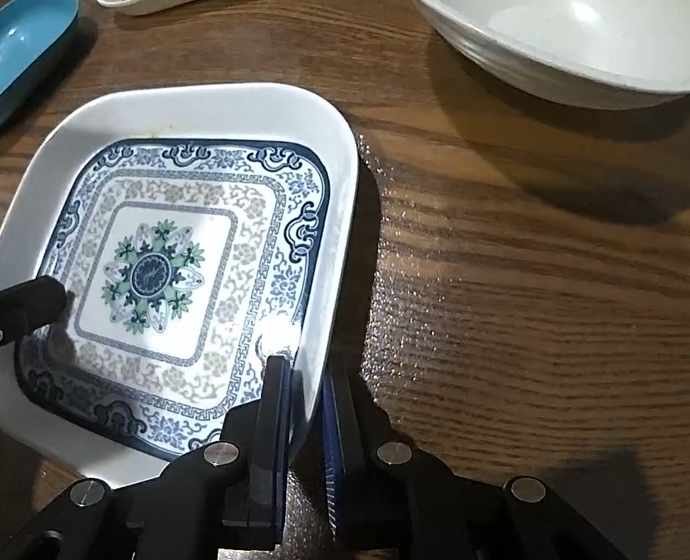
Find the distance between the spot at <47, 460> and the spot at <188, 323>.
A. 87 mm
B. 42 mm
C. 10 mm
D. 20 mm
A

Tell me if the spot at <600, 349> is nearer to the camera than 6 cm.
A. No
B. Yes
A

